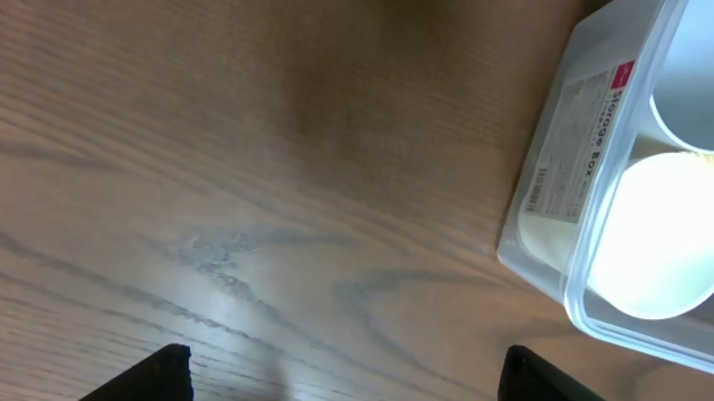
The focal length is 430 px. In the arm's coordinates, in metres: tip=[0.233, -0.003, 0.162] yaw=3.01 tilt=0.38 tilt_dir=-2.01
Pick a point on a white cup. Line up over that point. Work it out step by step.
White cup: at (701, 112)
Spot straight below the gripper: (309, 246)
Error right in the picture ≈ 0.197 m
Error up in the picture ≈ 0.077 m
Picture right, in the arm's axes = (cos(yaw), sin(yaw)) = (cos(3.01), sin(3.01)) = (-0.991, 0.131)
Picture up, in the arm's axes = (-sin(yaw), cos(yaw)) = (-0.131, -0.991)
Move = error right × picture right + error up × picture up = 0.197 × (-0.991, 0.131) + 0.077 × (-0.131, -0.991) = (-0.205, -0.050) m
Target = tip + move = (0.233, -0.003) + (-0.205, -0.050) = (0.028, -0.053) m
Distance to move = √((-0.205)² + (-0.050)²) = 0.211 m
Lined up before the move (within 0.02 m)? 0.211 ≥ 0.02, so no
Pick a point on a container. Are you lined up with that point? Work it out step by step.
Container: at (572, 190)
Spot straight below the gripper: (309, 246)
Error right in the picture ≈ 0.120 m
Error up in the picture ≈ 0.037 m
Picture right, in the arm's axes = (cos(yaw), sin(yaw)) = (cos(3.01), sin(3.01)) = (-0.991, 0.131)
Picture up, in the arm's axes = (-sin(yaw), cos(yaw)) = (-0.131, -0.991)
Move = error right × picture right + error up × picture up = 0.120 × (-0.991, 0.131) + 0.037 × (-0.131, -0.991) = (-0.124, -0.021) m
Target = tip + move = (0.233, -0.003) + (-0.124, -0.021) = (0.109, -0.024) m
Distance to move = √((-0.124)² + (-0.021)²) = 0.126 m
Lined up (within 0.02 m)? 0.126 ≥ 0.02, so no
